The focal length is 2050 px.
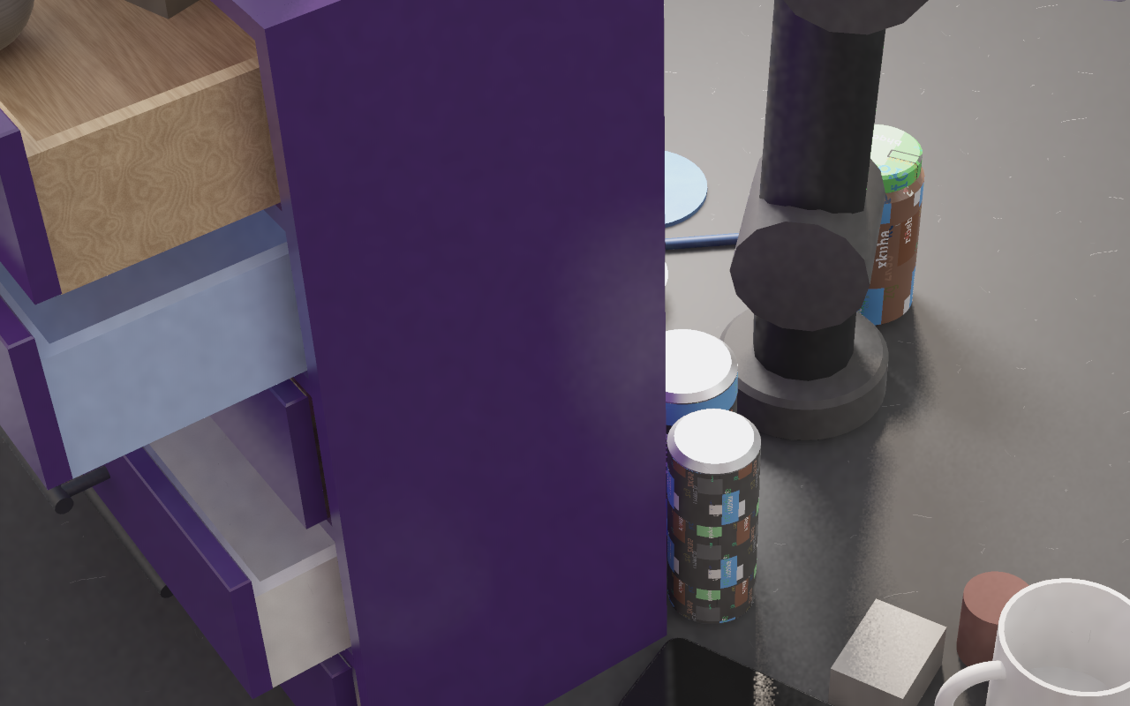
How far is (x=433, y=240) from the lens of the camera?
3.044ft

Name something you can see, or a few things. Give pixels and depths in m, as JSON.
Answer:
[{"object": "block", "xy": [887, 659], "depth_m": 1.158}]

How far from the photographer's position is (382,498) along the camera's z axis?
1.002 m

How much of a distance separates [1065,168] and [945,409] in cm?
29.4

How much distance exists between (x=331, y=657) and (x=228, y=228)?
0.238 m

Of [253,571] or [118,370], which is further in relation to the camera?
[253,571]

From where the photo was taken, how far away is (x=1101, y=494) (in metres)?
1.294

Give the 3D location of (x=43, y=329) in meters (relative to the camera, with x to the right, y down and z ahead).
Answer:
(-0.248, -0.011, 0.976)

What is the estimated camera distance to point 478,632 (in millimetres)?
1108

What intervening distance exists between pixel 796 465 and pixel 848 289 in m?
0.133

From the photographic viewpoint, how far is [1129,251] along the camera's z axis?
4.843ft

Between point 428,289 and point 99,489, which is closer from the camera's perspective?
point 428,289

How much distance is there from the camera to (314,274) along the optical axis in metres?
0.896

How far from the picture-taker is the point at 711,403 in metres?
1.204

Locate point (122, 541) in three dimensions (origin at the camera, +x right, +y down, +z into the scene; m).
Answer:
(-0.263, 0.112, 1.216)

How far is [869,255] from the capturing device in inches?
49.38

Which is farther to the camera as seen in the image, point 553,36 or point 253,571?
point 253,571

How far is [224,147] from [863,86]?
0.466 meters
